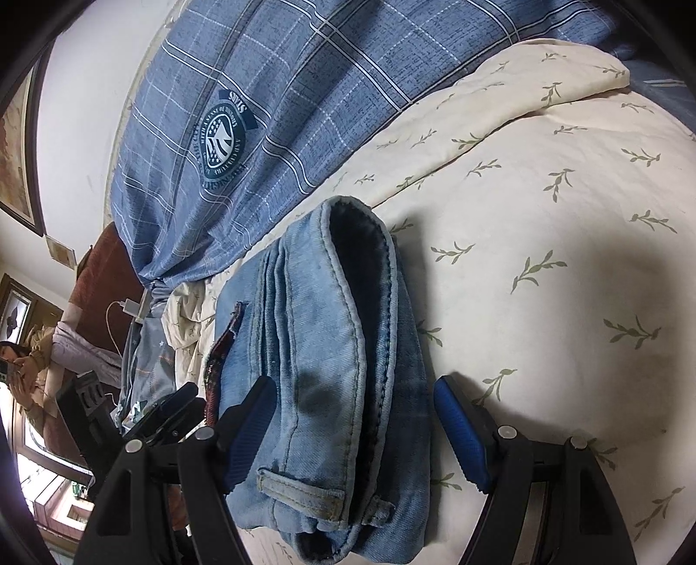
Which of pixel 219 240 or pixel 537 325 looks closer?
pixel 537 325

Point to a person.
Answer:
[26,360]

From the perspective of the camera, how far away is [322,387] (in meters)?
0.116

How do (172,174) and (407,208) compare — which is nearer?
(407,208)

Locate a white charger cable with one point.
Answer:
[126,308]

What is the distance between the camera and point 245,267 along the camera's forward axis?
0.610 feet

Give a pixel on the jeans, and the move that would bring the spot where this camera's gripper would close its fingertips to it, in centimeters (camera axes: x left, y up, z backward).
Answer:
(322,304), offset (1.6, 3.8, 0.5)

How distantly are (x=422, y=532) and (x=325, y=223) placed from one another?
0.147 metres

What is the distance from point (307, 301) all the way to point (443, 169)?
12.9cm

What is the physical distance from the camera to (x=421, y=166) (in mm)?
175

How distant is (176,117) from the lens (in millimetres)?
287

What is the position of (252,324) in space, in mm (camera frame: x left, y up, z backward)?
(60, -11, -153)

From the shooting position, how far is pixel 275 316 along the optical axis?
0.140 meters

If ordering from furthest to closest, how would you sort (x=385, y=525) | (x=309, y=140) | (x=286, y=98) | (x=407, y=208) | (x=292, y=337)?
(x=309, y=140) → (x=286, y=98) → (x=407, y=208) → (x=292, y=337) → (x=385, y=525)

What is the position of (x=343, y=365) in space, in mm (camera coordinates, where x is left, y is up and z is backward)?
(4, -25, -114)

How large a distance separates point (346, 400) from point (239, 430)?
0.046 m

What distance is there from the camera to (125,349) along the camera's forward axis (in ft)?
1.837

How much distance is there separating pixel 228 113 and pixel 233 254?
249mm

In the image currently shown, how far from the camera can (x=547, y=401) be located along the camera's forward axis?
7.5cm

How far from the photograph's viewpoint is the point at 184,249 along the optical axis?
0.444 metres
